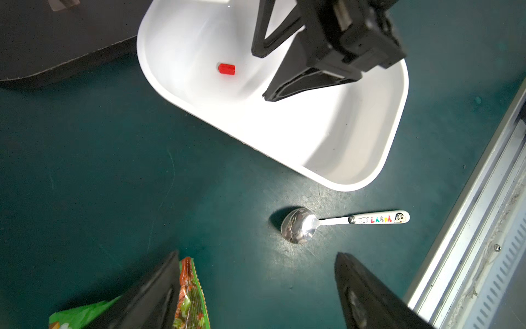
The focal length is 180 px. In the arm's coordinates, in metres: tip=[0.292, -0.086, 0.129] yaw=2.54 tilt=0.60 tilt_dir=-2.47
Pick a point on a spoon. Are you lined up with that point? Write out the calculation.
Spoon: at (300, 224)
Spot straight below the gripper: (240, 218)
Gap right in the picture ≈ 0.062 m
Gap up in the picture ≈ -0.004 m
Picture right, in the arm's axes = (cos(yaw), sin(yaw)) = (cos(2.54), sin(2.54)) = (-0.824, 0.566)
Picture up, in the arm's axes = (-sin(yaw), cos(yaw)) = (-0.566, -0.824)
Move = gap right × picture right + gap up × picture up = 0.062 × (-0.824, 0.566) + (-0.004) × (-0.566, -0.824) = (-0.049, 0.038) m
Goal = tip + move = (0.292, -0.086) + (-0.049, 0.038) = (0.243, -0.048) m
Length of the move = √((-0.049)² + 0.038²) = 0.062 m
Lined up (within 0.02 m)? 0.062 ≥ 0.02, so no
